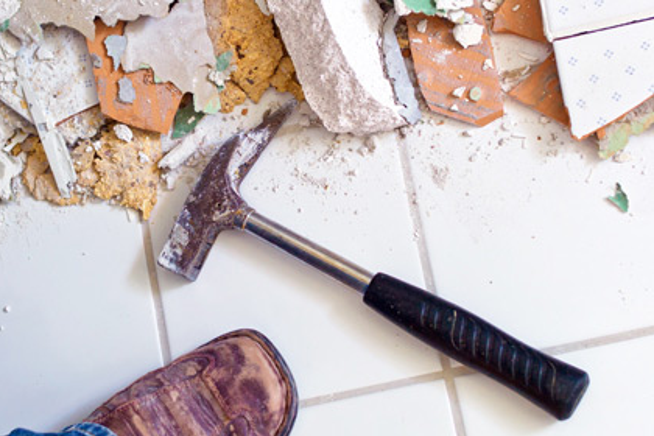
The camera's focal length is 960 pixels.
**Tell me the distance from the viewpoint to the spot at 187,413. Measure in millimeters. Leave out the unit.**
670

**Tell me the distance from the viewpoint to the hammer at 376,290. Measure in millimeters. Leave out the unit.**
638

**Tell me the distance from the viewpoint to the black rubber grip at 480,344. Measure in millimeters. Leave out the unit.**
620

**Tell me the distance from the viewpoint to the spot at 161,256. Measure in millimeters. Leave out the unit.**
680

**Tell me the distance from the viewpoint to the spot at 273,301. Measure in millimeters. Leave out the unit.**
684

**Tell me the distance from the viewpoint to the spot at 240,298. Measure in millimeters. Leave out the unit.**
689

